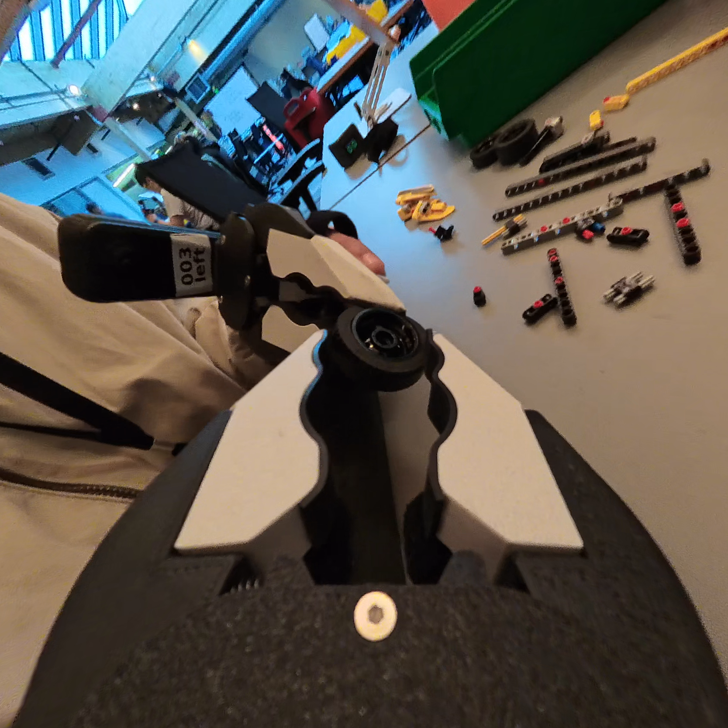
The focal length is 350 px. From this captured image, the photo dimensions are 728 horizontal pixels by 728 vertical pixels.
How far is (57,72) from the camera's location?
17.043 feet

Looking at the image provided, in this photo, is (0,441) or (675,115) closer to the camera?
(0,441)

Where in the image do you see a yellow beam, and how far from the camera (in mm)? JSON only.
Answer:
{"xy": [707, 45], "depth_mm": 285}

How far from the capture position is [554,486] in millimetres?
70

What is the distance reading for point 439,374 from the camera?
0.106 metres

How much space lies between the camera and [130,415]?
0.281 m

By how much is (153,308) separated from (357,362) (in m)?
0.281

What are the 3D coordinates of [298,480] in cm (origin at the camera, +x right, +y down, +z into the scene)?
(-1.4, 2.5, 7.4)

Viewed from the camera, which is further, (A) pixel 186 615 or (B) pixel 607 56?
(B) pixel 607 56

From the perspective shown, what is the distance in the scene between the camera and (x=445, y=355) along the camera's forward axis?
0.116m

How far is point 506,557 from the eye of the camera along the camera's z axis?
0.060 metres

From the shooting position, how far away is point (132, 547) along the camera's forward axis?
0.208ft

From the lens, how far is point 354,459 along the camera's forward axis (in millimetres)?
239

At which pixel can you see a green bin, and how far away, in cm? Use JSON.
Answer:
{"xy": [553, 40], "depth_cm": 39.9}

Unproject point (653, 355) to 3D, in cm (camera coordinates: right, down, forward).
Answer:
(15.1, -0.4, 17.5)

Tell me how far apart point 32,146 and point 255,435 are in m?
7.598

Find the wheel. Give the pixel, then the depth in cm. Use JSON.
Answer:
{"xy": [380, 353], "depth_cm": 14.6}

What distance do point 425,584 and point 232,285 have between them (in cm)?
21.4

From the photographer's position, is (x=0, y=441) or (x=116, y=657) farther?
(x=0, y=441)

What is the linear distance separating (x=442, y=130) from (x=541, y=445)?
0.513 meters

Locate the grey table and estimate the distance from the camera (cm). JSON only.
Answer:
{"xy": [643, 408], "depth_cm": 16.4}
